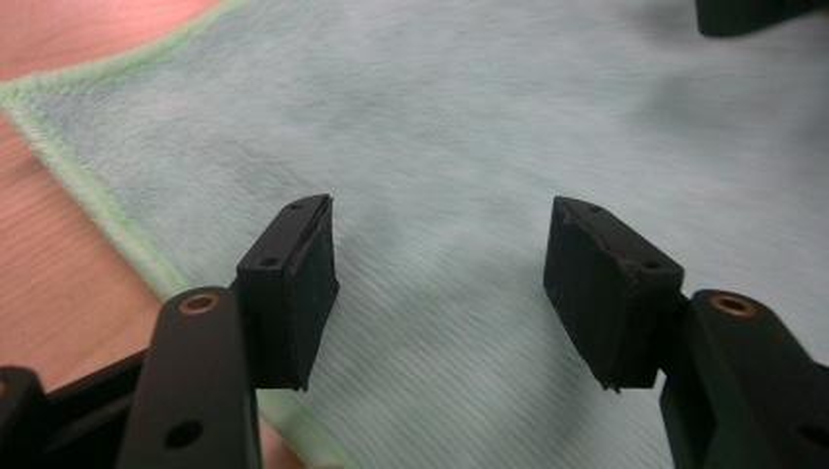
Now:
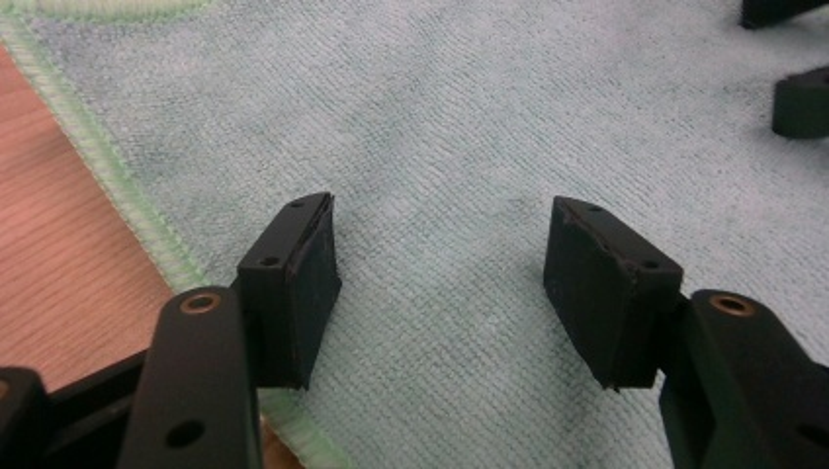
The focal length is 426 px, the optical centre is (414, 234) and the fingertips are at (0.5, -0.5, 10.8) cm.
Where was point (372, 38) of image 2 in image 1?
[336, 51]
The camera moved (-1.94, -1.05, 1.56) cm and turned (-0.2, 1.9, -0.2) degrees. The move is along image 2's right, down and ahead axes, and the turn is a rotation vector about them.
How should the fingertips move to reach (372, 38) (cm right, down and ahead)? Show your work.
In image 1: (336, 51)
Lens distortion: small
With the camera's turn undone = (336, 51) rotated by (0.2, -1.9, 0.2) degrees = (322, 48)
Parallax in x = 322 - 372 = -50 px
Pixels from centre = 322 - 414 = -92 px
Depth = (focal length * move right - pixels from centre * move ahead) / parallax = (426 * (-1.94) - (-92) * 1.56) / (-50) = (-826.44 - (-143.52)) / (-50) = -682.92 / (-50) = 13.7 cm
Right of the camera = (x - centre x) * depth / focal length = (372 - 414) * 13.7 / 426 = -1.4 cm
Down from the camera = (y - centre y) * depth / focal length = (38 - 234) * 13.7 / 426 = -6.3 cm
From the fingertips = (right, down, depth) - fingertips = (-1.4, -6.3, 13.7) - (0.5, -0.5, 10.8) = (-1.9, -5.8, 2.9) cm
Between the fingers? no
